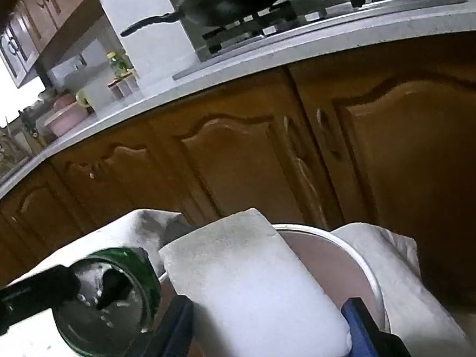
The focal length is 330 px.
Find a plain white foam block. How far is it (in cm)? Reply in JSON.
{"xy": [271, 337], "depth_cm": 10.4}
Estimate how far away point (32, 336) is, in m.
0.334
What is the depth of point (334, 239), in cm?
23.3
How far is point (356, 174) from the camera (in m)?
0.658
